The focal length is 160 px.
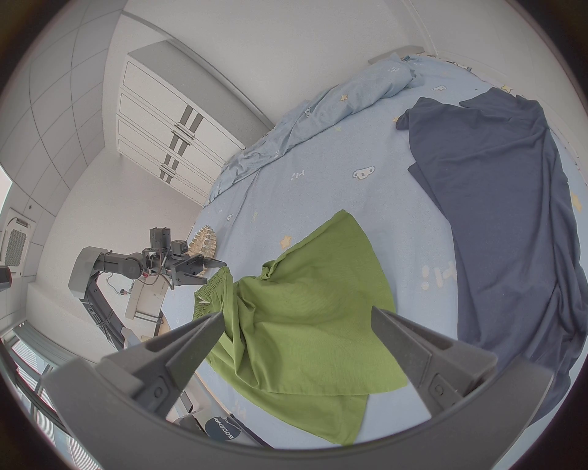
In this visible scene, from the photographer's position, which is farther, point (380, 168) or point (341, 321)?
point (380, 168)

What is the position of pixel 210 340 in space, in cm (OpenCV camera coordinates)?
(-4.5, 5.7, 7.0)

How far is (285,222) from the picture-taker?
410 mm

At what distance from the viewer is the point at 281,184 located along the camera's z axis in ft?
1.721

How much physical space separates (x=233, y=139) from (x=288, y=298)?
4.842 feet

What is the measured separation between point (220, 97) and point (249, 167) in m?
1.033

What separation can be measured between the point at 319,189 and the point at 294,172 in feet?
0.565

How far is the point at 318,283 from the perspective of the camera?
0.239 meters

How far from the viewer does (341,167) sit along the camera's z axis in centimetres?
37.3

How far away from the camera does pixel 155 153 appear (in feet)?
4.664

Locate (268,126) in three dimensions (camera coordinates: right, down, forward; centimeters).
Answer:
(-27.6, -120.7, 153.2)

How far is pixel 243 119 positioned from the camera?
4.282 feet

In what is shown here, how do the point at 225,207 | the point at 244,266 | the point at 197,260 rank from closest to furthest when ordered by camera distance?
the point at 197,260 < the point at 244,266 < the point at 225,207

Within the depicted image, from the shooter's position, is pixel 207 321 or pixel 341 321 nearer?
pixel 207 321

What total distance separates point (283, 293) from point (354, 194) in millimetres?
235

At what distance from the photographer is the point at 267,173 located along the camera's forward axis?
0.673 m

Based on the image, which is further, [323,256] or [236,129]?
[236,129]

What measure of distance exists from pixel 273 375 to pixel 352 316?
0.174 metres

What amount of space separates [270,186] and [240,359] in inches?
21.04

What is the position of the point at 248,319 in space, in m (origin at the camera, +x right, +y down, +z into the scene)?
(-0.083, 0.157, 0.269)

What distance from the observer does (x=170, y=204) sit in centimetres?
220.0

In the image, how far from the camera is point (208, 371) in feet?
1.065

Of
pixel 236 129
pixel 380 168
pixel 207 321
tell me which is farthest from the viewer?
pixel 236 129
